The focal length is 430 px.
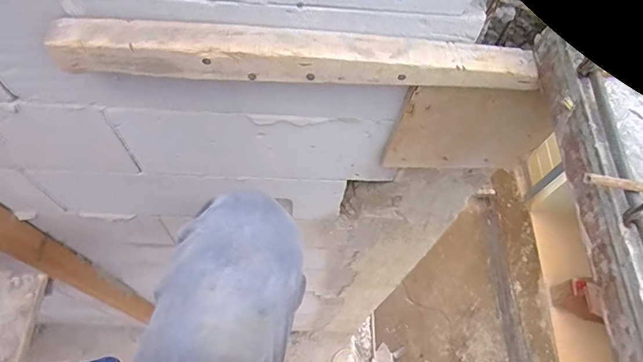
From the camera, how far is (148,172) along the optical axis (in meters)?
0.790

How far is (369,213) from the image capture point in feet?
3.076

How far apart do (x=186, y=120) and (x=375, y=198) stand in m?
0.408

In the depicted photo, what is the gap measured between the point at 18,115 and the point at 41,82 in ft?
0.331

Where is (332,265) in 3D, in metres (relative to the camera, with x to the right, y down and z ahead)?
(0.031, 0.247, 1.265)

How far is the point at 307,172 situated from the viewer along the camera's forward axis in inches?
30.82

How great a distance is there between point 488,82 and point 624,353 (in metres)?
0.301

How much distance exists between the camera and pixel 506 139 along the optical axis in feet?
2.191

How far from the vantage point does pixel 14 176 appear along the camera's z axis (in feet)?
2.618

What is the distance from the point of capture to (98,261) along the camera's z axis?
1245 mm

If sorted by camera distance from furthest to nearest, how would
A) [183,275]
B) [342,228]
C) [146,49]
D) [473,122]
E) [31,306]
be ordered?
[342,228] > [31,306] > [473,122] > [146,49] > [183,275]

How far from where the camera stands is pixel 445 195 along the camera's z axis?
0.858 m

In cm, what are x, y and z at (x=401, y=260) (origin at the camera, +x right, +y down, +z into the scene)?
(22.8, 22.4, 122.5)

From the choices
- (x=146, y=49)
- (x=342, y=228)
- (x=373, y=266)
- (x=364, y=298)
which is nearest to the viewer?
(x=146, y=49)

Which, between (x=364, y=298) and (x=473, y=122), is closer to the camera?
(x=473, y=122)

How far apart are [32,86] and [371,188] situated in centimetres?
57.4

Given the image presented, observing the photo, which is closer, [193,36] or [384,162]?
[193,36]

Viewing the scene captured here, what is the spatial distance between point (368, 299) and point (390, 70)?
50.29 inches

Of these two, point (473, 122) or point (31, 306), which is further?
point (31, 306)

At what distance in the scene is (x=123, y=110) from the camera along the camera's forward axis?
2.063ft

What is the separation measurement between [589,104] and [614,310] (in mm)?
182

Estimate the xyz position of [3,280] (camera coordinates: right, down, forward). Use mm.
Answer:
(-585, 183, 794)

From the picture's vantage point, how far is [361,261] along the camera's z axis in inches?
49.01
